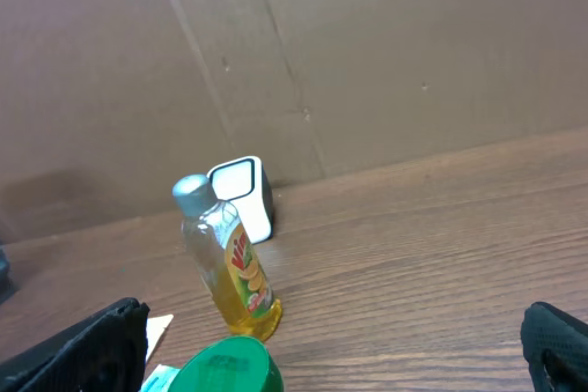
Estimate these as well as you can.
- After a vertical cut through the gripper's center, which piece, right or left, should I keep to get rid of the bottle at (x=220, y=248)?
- Right.
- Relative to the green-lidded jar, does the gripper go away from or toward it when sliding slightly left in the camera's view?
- Toward.
